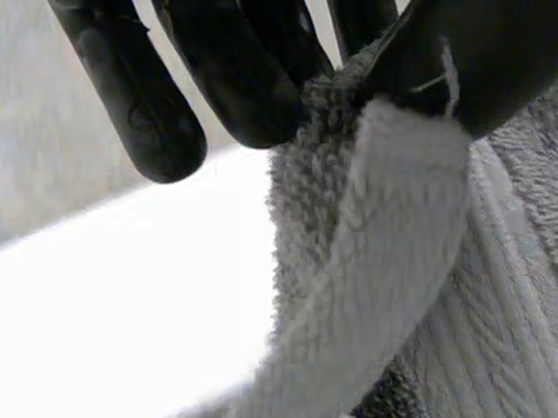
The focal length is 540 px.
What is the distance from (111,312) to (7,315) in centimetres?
10.2

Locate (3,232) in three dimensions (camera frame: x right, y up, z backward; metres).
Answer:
(-0.269, -0.022, -0.559)

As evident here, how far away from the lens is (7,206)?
55.2 centimetres

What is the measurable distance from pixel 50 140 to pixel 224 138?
0.551ft

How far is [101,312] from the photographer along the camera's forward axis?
1.160 feet

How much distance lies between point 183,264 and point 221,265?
0.033 meters

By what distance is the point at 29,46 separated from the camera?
20.15 inches

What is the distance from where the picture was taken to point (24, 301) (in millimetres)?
413

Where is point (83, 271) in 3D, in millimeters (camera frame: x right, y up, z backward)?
(-146, -46, -426)

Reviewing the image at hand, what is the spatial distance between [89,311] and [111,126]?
247 mm

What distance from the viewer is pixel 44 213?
564 millimetres

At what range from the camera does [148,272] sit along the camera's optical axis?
380 mm

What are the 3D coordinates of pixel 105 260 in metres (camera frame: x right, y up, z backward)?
(-0.131, -0.038, -0.430)

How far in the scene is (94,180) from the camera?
0.566 m

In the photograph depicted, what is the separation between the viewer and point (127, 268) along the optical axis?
0.401m

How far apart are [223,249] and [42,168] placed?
267 millimetres

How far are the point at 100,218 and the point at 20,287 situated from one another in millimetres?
108

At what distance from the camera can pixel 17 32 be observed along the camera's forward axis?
0.506m
